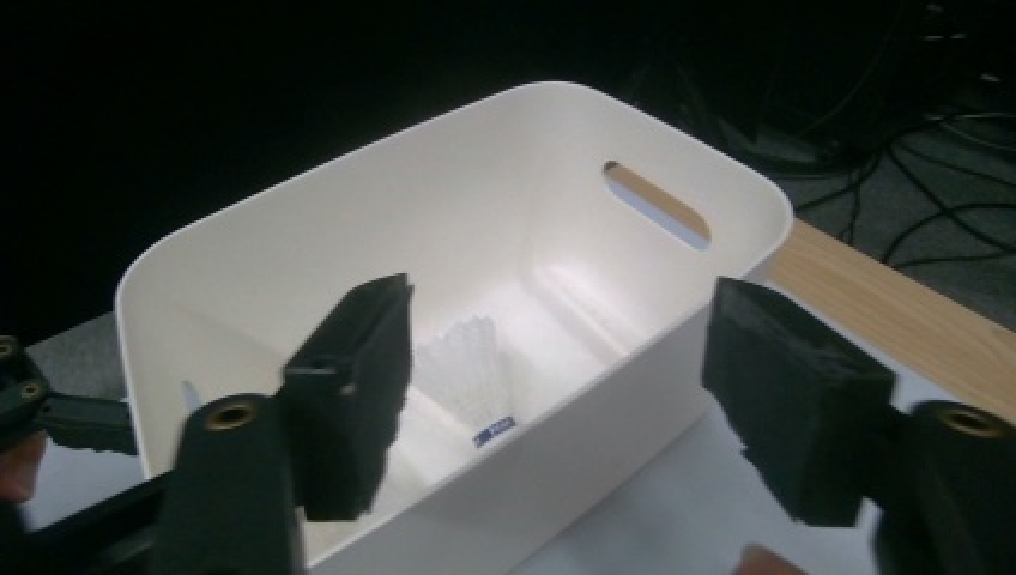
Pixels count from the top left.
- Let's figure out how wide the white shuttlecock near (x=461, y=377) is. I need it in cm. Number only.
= 5
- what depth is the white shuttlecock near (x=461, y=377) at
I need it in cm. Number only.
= 35
